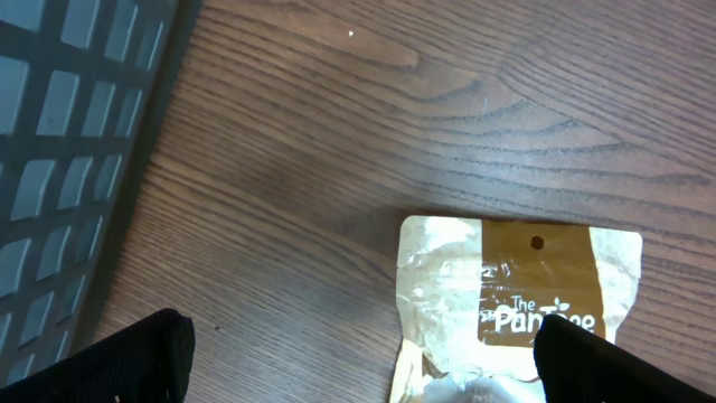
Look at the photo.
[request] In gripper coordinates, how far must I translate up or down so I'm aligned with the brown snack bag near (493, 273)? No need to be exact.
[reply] Down by 0.04 m.
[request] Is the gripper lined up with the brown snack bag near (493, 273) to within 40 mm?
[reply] No.
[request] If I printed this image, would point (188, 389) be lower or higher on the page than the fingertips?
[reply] Lower.
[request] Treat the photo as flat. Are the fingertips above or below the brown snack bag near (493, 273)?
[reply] Below.
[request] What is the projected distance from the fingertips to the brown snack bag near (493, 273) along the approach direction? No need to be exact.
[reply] 0.08 m.
